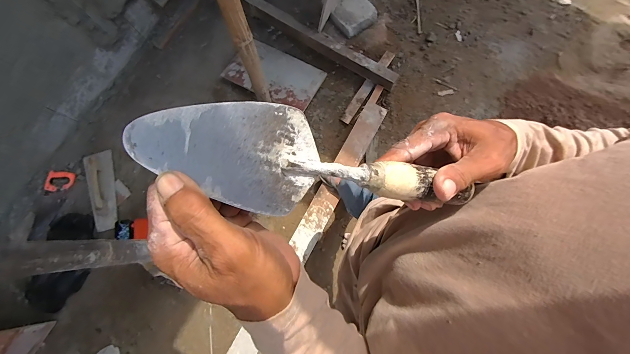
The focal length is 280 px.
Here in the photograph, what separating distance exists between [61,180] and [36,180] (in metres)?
0.090

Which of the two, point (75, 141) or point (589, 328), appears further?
point (75, 141)

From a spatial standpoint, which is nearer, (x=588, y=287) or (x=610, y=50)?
(x=588, y=287)

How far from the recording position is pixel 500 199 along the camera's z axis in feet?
0.831

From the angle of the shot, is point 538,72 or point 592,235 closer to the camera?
point 592,235

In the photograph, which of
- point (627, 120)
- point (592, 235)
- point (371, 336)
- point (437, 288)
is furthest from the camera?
point (627, 120)

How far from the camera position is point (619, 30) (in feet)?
4.822

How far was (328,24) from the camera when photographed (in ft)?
4.872

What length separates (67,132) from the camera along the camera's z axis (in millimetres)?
1430

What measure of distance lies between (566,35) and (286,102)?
5.158 feet

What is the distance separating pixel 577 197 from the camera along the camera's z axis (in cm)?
19.9

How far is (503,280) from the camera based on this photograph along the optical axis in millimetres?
206

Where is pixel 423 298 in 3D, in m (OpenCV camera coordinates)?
(0.105, 0.118, 0.268)

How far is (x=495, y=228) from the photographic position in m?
0.233

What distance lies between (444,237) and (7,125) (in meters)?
1.863

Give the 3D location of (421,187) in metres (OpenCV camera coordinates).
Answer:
(0.092, 0.009, 0.237)

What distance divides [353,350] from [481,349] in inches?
4.98

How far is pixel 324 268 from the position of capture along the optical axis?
1.323 m

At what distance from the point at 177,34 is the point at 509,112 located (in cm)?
182.4

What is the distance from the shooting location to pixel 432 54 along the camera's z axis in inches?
58.92

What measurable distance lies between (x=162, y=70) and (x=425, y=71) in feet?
4.651

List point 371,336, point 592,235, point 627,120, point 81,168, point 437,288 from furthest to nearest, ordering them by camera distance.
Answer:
point 81,168 > point 627,120 > point 371,336 > point 437,288 > point 592,235

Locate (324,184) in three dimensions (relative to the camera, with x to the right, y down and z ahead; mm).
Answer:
(46, 37, 1304)
